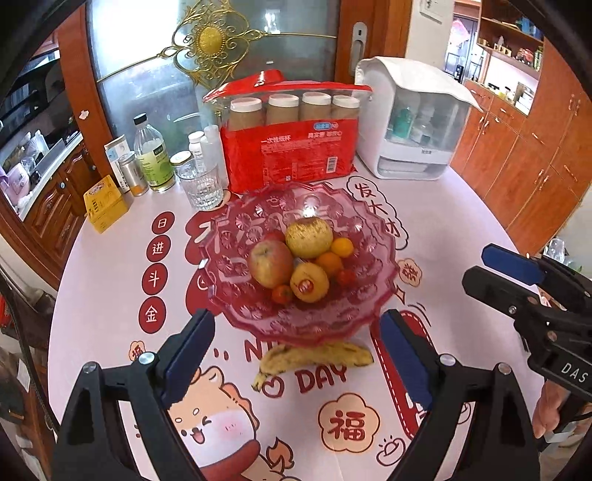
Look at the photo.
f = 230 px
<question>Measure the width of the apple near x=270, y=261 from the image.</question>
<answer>Looks like 2.5 inches.</answer>
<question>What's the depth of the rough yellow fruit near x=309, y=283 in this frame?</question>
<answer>Looks like 11.4 inches.</answer>
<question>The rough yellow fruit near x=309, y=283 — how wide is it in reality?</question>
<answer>Just about 2.1 inches.</answer>
